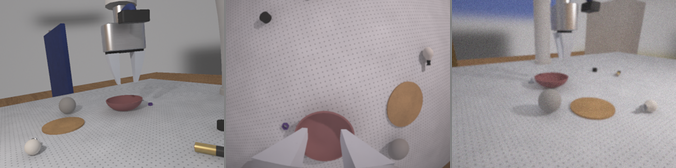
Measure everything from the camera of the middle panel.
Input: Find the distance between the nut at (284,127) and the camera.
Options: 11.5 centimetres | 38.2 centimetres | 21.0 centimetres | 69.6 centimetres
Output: 21.0 centimetres
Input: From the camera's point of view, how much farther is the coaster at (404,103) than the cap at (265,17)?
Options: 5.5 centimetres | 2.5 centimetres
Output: 5.5 centimetres
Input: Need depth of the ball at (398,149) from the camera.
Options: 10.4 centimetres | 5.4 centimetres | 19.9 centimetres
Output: 19.9 centimetres
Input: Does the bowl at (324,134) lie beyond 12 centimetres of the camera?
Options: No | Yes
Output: Yes
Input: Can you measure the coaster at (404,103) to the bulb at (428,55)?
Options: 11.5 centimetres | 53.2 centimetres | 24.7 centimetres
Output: 11.5 centimetres
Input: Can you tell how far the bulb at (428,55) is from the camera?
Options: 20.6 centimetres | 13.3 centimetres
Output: 20.6 centimetres
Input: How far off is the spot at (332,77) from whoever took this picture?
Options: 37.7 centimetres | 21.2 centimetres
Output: 21.2 centimetres
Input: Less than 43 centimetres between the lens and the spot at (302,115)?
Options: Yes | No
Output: Yes
